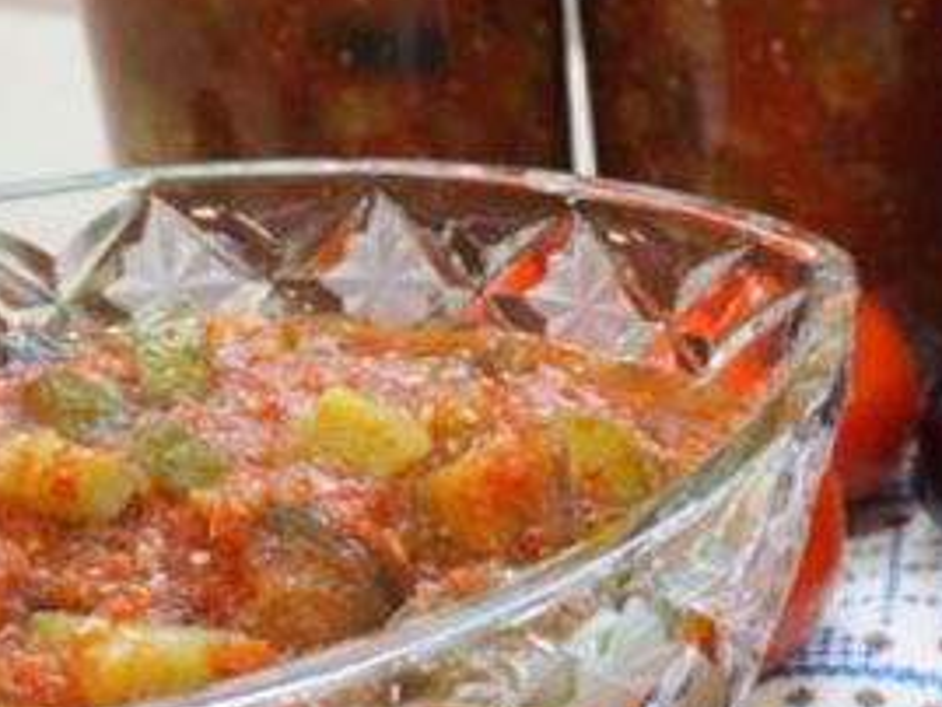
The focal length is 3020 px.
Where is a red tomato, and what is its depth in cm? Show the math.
Pixel: (877, 404)
Edge pixels: (866, 498), (884, 306)
Apparent size = sqrt((884 - 866)^2 + (498 - 306)^2) = 193 px
Real size: about 3.5 cm
Distance from the camera = focal length * real size / apparent size = 3020 * 3.5 / 193 = 54.8 cm
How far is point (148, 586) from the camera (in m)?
0.414
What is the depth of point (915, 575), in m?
0.542
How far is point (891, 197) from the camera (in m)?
0.571
